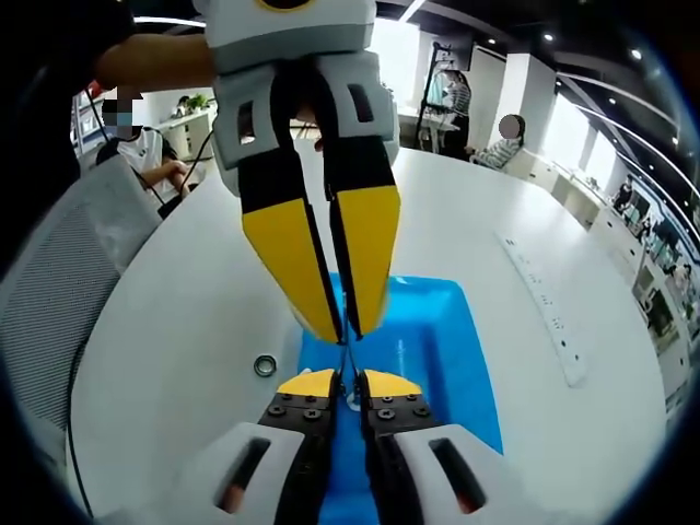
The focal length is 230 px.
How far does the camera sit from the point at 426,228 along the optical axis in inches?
12.96

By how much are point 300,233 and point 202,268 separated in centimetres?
22.8

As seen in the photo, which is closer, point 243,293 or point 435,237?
point 243,293

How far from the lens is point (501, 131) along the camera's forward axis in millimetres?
1395

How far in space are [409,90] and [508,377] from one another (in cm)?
380.5

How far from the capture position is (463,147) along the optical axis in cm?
193.6

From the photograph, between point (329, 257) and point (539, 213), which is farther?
point (539, 213)

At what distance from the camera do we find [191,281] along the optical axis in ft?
0.705

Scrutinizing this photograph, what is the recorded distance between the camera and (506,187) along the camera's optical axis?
1.874 feet

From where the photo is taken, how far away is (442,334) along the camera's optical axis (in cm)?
18.5

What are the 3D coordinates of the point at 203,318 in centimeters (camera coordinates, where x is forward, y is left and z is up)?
(18.6, 14.2, -5.0)

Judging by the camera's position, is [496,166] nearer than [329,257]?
No

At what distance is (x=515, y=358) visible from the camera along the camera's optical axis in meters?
0.182

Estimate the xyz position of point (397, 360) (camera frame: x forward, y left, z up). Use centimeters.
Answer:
(17.9, -3.8, -7.8)

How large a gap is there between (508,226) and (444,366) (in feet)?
1.148

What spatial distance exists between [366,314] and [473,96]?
4.327 meters

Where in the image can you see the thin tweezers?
(347, 348)

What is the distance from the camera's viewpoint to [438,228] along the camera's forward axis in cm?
33.4
